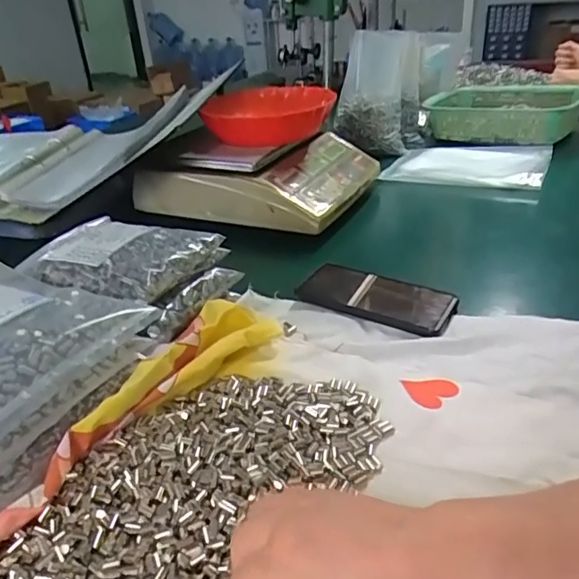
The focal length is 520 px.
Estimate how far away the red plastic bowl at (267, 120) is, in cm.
81.9
